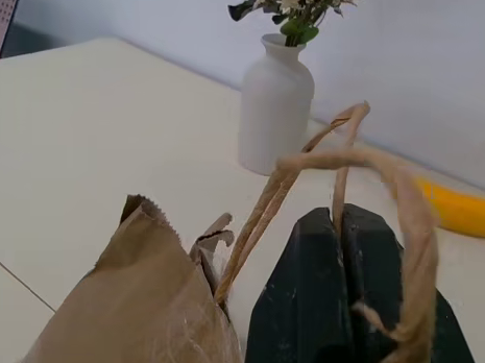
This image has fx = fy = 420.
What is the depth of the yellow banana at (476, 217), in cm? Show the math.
True size ≈ 4.1 cm
Edge pixels: (472, 236), (482, 198)
Apparent size = √((482 − 472)² + (236 − 198)²) = 39 px
Distance = focal length × true size / apparent size = 420 × 4.1 / 39 = 44.2 cm
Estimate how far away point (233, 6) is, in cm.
34.8
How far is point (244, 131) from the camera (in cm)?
45.7
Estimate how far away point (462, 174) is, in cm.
51.6
